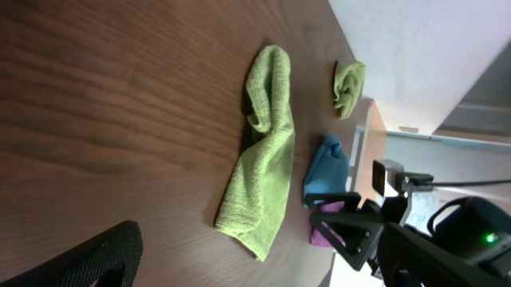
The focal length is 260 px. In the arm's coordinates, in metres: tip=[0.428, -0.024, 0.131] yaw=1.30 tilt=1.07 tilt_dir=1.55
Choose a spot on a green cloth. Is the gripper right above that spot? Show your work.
Green cloth: pixel (252, 208)
Where the gripper would land: (61, 169)
Error right in the image ≈ 0.197 m
Error up in the image ≈ -0.107 m
Image right, in the arm's axes = (cos(yaw), sin(yaw)) = (cos(1.30), sin(1.30)) = (0.267, 0.964)
Image up, in the arm's axes = (-sin(yaw), cos(yaw)) = (-0.964, 0.267)
Move = error right × image right + error up × image up = 0.197 × (0.267, 0.964) + (-0.107) × (-0.964, 0.267) = (0.156, 0.161) m
New position = tip + move = (0.428, -0.024) + (0.156, 0.161) = (0.584, 0.137) m
Length of the move = √(0.156² + 0.161²) = 0.224 m
Lined up (within 0.02 m)? 0.224 ≥ 0.02, so no
